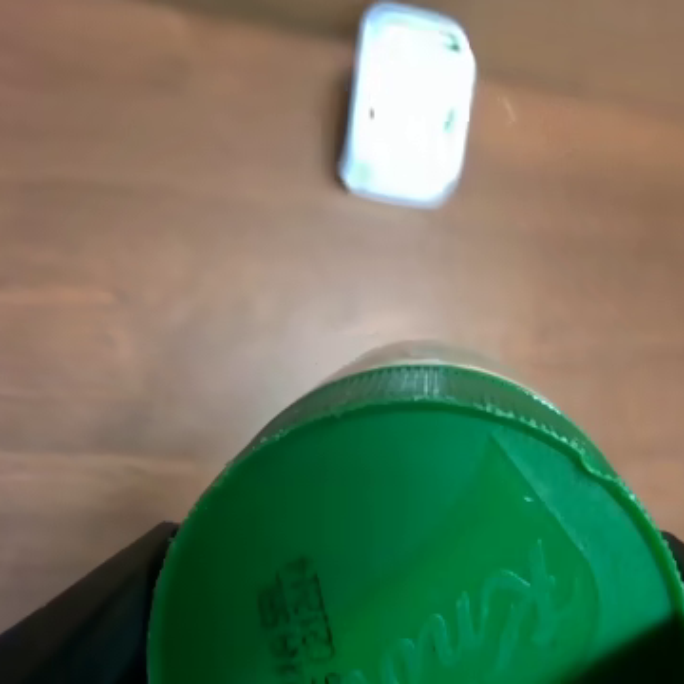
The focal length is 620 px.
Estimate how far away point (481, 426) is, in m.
0.071
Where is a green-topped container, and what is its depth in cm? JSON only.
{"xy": [418, 544], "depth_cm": 7.1}
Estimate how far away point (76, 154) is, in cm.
47.4
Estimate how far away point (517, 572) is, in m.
0.072
